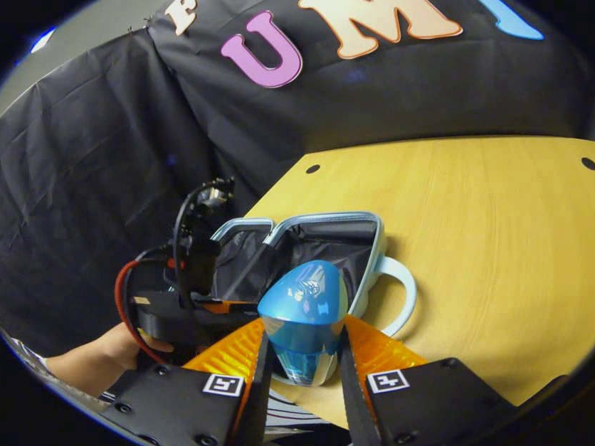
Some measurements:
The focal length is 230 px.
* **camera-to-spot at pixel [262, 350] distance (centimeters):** 9.8
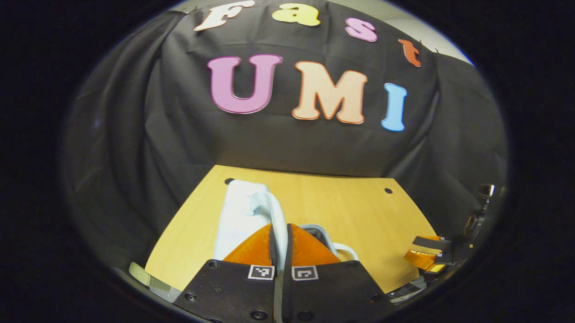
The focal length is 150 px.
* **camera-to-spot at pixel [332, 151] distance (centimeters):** 70.3
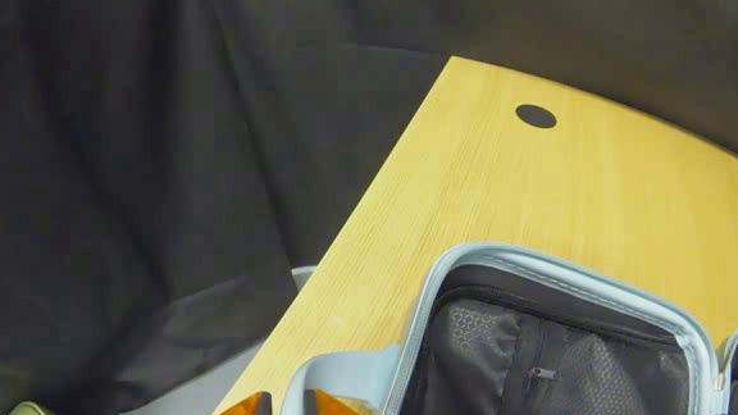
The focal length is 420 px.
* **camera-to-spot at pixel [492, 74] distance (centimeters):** 57.4
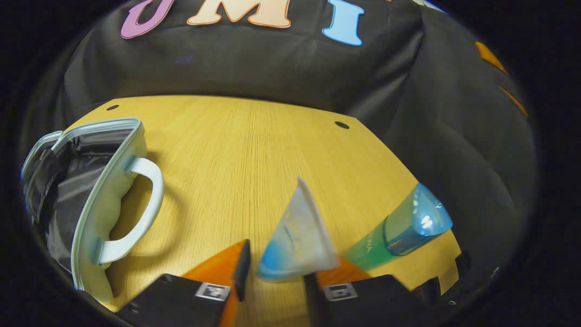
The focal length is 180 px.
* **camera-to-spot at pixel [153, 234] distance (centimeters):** 13.2
